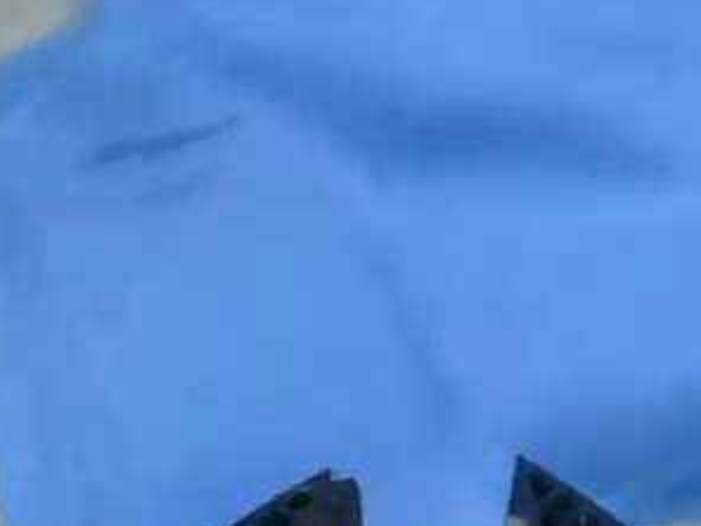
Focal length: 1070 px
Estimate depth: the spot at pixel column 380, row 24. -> 18.4 cm
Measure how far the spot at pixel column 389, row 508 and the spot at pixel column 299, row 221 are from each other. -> 6.3 cm
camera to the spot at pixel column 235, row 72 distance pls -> 19.0 cm
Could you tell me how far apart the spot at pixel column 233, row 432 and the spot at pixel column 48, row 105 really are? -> 6.9 cm
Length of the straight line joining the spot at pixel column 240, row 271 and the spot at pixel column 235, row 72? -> 3.6 cm
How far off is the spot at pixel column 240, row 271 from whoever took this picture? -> 20.2 cm
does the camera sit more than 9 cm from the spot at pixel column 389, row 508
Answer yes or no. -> yes
